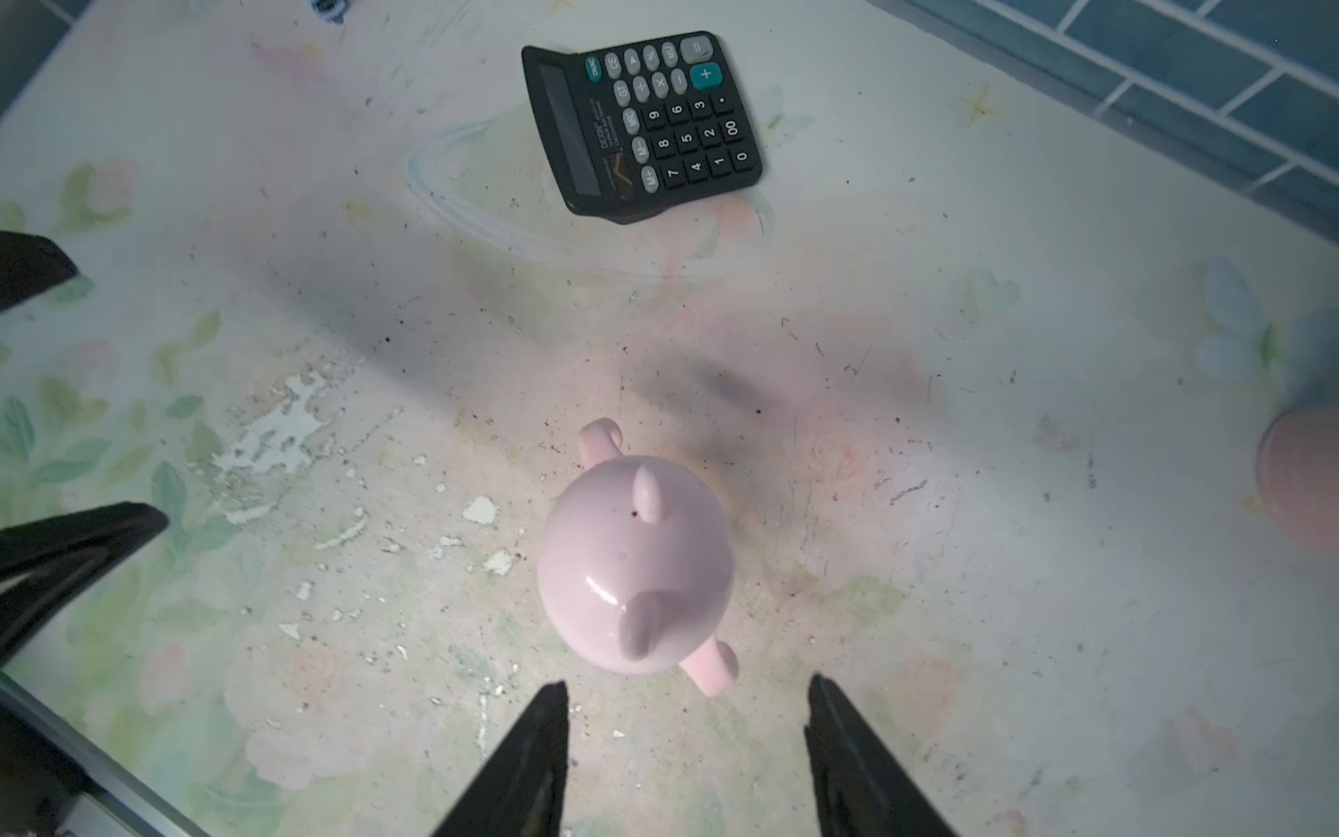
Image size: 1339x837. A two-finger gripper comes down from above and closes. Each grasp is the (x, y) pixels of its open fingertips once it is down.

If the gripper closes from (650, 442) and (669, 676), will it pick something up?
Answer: Yes

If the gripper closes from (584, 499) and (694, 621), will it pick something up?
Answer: No

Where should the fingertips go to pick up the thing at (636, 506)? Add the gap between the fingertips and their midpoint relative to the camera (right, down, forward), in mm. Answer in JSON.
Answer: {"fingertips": [[556, 478], [725, 642]], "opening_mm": 90, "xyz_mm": [-15, 46, 188]}

